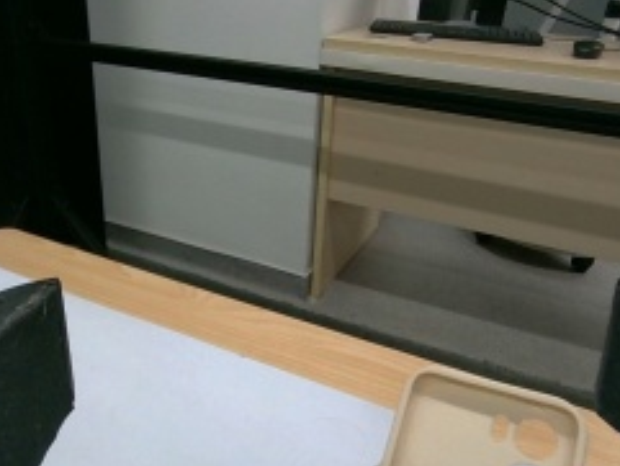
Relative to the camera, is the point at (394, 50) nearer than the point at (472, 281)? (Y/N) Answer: Y.
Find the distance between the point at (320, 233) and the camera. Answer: 1.61 meters.
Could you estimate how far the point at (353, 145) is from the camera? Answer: 1.48 meters.
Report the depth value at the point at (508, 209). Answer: 1.38 meters.
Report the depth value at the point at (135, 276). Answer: 0.58 meters.
